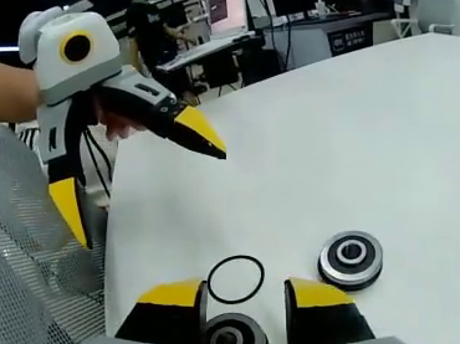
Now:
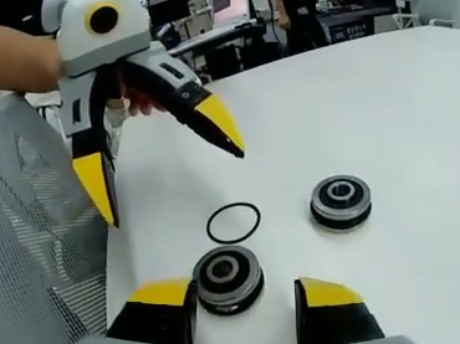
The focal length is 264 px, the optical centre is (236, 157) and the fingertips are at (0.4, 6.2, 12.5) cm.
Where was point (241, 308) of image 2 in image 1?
out of view
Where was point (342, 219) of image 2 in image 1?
[353, 283]
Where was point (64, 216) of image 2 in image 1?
[51, 244]
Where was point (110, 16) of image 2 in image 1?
[83, 44]
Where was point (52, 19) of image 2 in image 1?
[29, 50]
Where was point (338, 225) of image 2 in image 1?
[349, 287]
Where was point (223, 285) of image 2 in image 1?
out of view
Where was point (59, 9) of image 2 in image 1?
[34, 40]
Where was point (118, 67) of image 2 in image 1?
[94, 93]
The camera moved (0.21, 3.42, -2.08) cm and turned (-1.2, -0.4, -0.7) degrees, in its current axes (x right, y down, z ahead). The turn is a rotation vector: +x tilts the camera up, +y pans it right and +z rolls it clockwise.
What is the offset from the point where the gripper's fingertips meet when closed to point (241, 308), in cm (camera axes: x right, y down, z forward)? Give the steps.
Match in image 1: out of view, so can't triangulate
Estimated depth ≈ 13.1 cm
Right of the camera ≈ 0.3 cm
Down from the camera ≈ 8.5 cm
Offset = (right, down, depth) - fingertips = (0.3, 8.5, 13.1) - (0.4, 6.2, 12.5) = (-0.1, 2.3, 0.6) cm
Between the fingers? no
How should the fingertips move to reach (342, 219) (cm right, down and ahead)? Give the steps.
Match in image 1: (353, 283)
Lens distortion: too large to triangulate
Estimated depth ≈ 15.6 cm
Right of the camera ≈ 6.7 cm
Down from the camera ≈ 3.9 cm
Offset = (right, down, depth) - fingertips = (6.7, 3.9, 15.6) - (0.4, 6.2, 12.5) = (6.3, -2.3, 3.1) cm
Between the fingers? no
